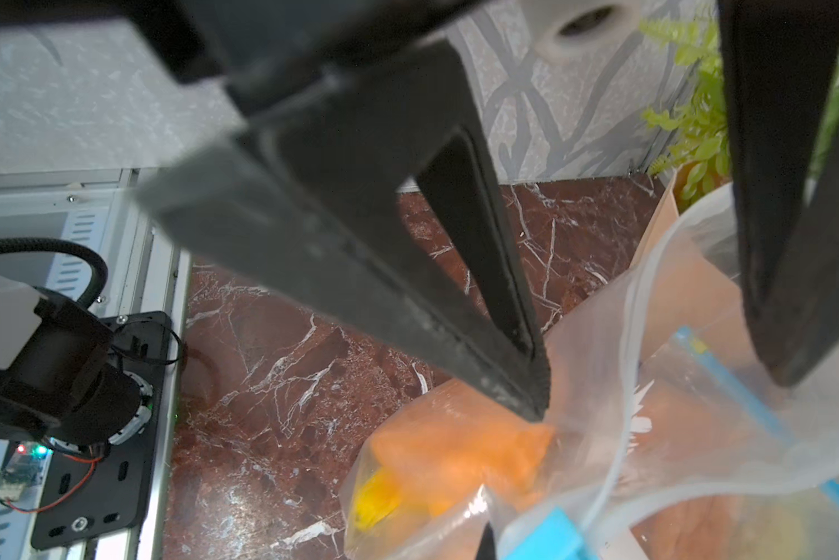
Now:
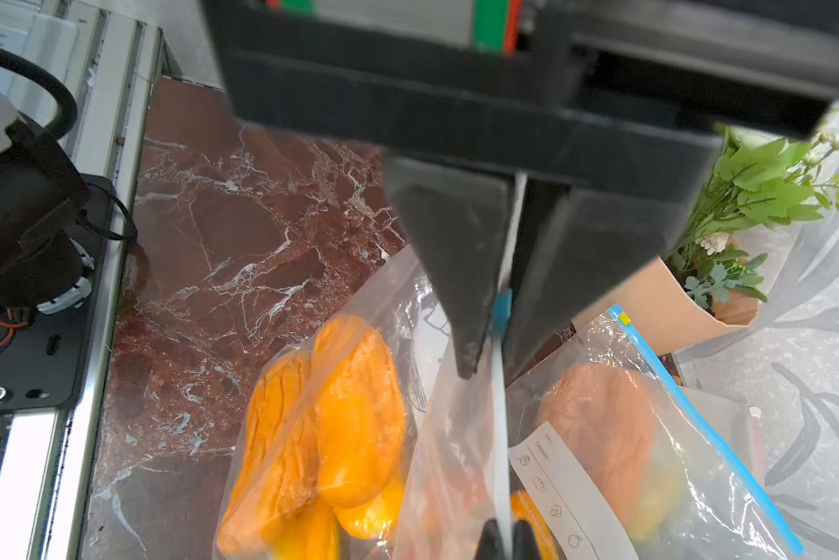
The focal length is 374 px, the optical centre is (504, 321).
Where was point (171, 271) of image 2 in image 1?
[215, 381]
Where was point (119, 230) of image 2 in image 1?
[172, 354]
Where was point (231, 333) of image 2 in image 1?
[267, 430]
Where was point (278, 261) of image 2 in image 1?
[306, 349]
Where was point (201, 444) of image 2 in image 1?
[244, 546]
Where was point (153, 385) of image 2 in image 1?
[203, 493]
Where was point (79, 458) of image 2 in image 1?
out of view
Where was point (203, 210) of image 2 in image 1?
[240, 318]
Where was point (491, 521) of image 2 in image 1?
moved
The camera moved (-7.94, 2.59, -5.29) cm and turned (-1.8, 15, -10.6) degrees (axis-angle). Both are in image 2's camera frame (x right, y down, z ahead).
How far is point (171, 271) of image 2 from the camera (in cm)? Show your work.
Same point in image 1: (215, 381)
Lens distortion: small
Corrected for the turn = (215, 381) rotated by (1.8, -15, 10.6) degrees = (7, 304)
Parallax in x = 7 - 171 = -164 px
Pixels from centre = 7 - 504 = -497 px
Depth = (focal length * move right - pixels from centre * move ahead) / parallax = (374 * (-7.94) - (-497) * (-5.29)) / (-164) = (-2969.56 - 2629.13) / (-164) = -5598.69 / (-164) = 34.1 cm
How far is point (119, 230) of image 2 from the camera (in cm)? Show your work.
Same point in image 1: (172, 354)
Lens distortion: small
Corrected for the turn = (172, 354) rotated by (1.8, -15, 10.6) degrees = (-62, 257)
Parallax in x = -62 - 119 = -181 px
Pixels from centre = -62 - 504 = -566 px
Depth = (focal length * move right - pixels from centre * move ahead) / parallax = (374 * (-7.94) - (-566) * (-5.29)) / (-181) = (-2969.56 - 2994.14) / (-181) = -5963.7 / (-181) = 32.9 cm
